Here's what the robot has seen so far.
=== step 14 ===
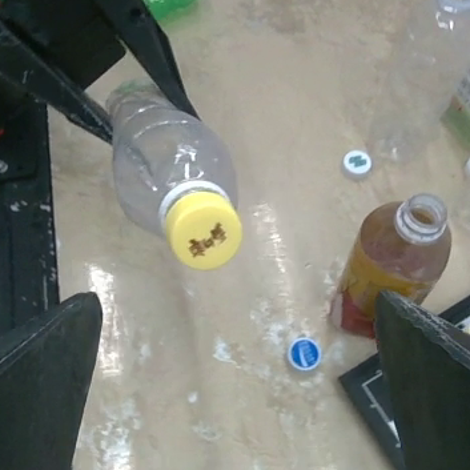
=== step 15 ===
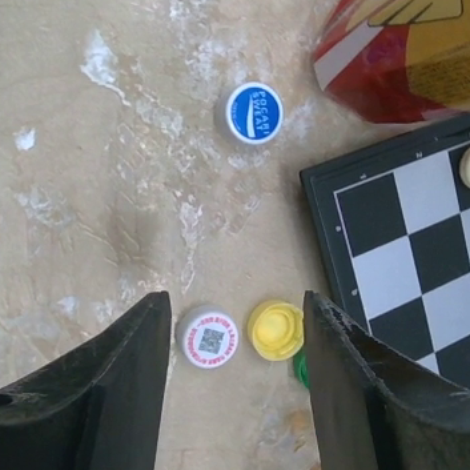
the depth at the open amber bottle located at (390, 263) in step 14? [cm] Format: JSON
{"result_cm": 34.8}
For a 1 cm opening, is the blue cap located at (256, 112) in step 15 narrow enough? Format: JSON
{"result": false}
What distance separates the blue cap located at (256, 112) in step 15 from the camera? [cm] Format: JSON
{"result_cm": 24.7}
